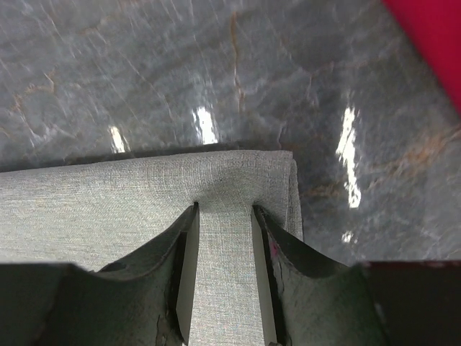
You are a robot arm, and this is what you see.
How far does the hand need to go straight ahead to be even with the red cloth located at (431, 21)? -> Around 0.6 inches
How far apart sideways are the gripper tips and the red cloth located at (431, 21), and in what direction? -> 2.7 inches right
